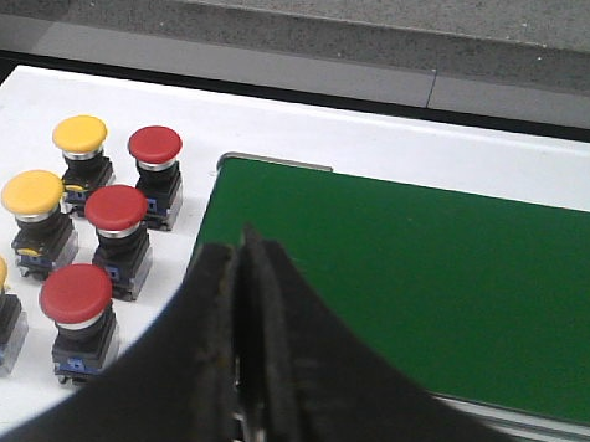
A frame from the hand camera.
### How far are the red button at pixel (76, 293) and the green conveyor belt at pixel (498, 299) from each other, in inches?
9.3

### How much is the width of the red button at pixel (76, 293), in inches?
1.5

